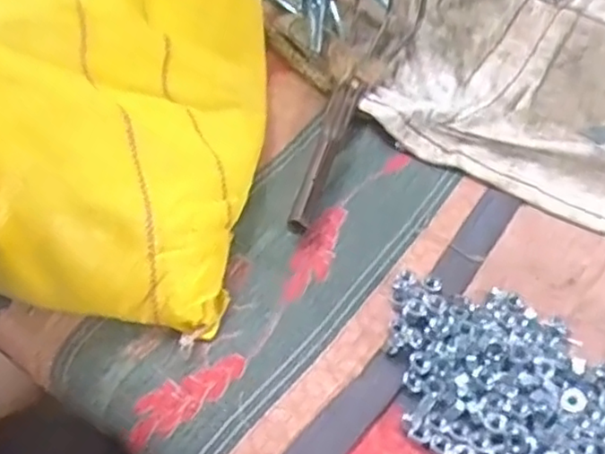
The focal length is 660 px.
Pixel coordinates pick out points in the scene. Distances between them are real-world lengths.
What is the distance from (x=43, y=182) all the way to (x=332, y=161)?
22.8cm

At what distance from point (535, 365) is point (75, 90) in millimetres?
352

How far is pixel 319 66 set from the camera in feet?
1.995

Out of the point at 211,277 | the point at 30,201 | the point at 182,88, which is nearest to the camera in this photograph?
the point at 30,201

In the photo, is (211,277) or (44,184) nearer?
(44,184)

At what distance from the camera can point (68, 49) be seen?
446 mm

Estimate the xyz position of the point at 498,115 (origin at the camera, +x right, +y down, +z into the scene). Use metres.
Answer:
(0.171, -0.097, 0.585)

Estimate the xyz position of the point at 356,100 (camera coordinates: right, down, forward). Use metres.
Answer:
(0.047, -0.111, 0.583)

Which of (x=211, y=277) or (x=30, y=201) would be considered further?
(x=211, y=277)

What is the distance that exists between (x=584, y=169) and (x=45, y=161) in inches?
16.40

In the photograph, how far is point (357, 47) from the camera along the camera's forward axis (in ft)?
2.036

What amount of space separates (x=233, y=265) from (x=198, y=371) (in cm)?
9.2

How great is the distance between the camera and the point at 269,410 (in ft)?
1.349

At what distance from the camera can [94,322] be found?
0.445m

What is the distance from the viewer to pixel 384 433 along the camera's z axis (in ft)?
1.349

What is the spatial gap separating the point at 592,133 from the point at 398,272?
0.238m

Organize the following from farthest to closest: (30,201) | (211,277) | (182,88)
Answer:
(182,88) > (211,277) > (30,201)

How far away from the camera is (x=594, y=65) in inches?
24.86

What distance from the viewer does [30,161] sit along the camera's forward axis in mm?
399

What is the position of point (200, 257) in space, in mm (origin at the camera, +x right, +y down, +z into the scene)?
(-70, 20, 448)

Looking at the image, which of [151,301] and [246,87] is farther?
[246,87]

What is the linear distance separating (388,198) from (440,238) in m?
0.054

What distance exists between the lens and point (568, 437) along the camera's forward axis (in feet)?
1.324
